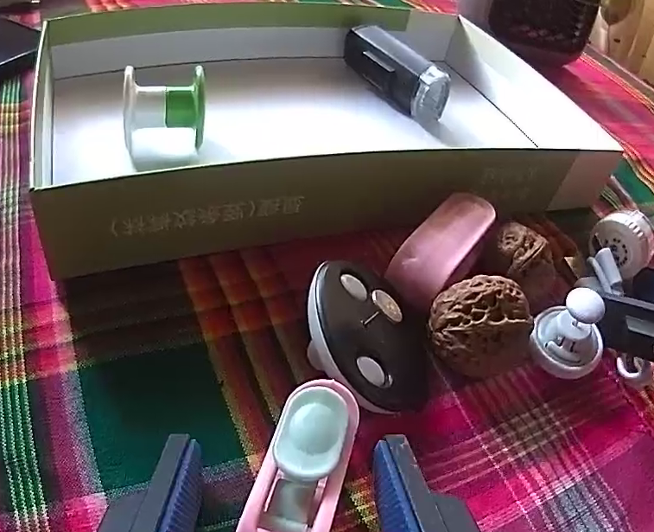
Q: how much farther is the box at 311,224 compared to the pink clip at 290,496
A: approximately 7.4 centimeters
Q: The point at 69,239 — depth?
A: approximately 13.9 centimeters
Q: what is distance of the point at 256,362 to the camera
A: approximately 14.5 centimeters
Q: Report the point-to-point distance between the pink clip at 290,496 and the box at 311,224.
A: approximately 9.5 centimeters
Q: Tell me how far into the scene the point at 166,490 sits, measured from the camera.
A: approximately 8.9 centimeters
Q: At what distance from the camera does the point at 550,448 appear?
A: approximately 14.2 centimeters
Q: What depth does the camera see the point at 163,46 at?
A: approximately 24.8 centimeters
